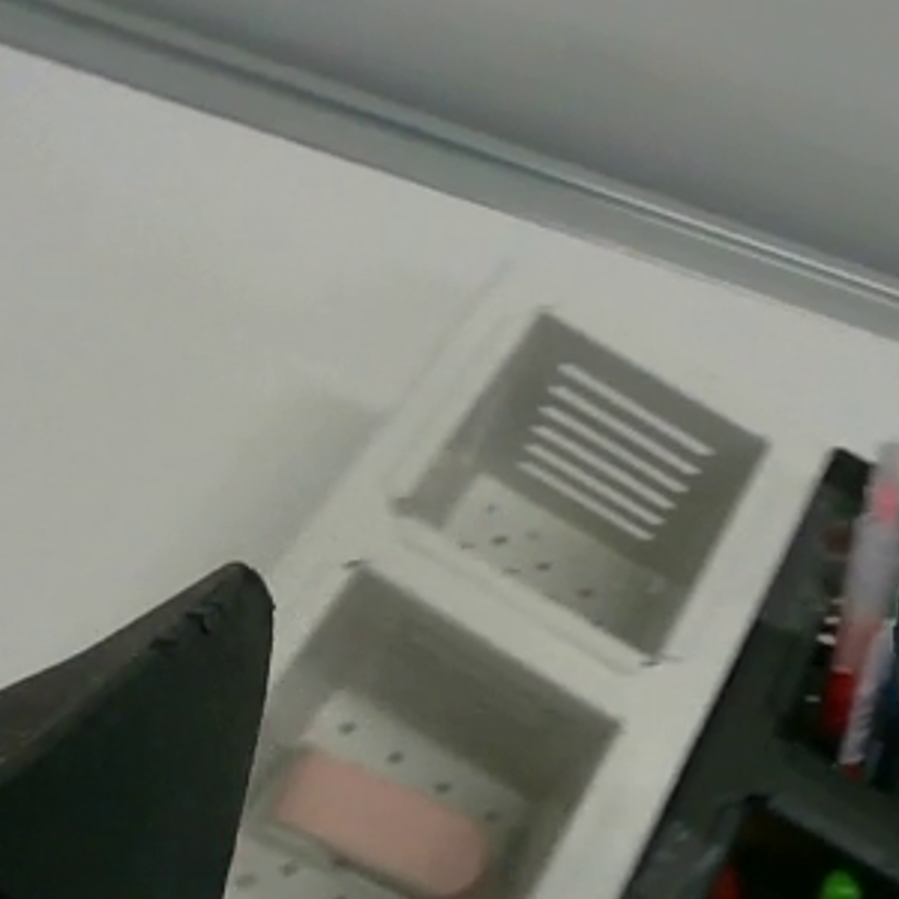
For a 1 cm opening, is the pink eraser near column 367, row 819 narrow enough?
nope

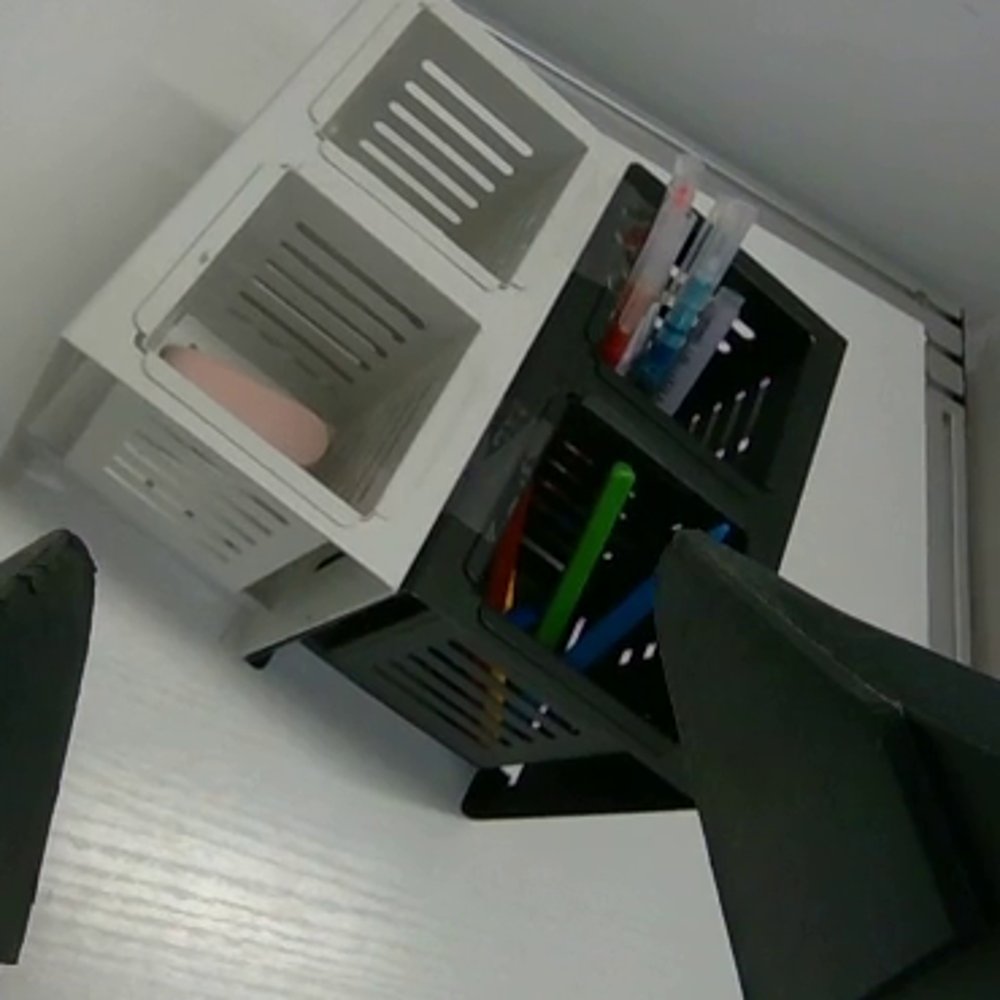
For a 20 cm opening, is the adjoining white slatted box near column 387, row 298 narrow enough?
yep

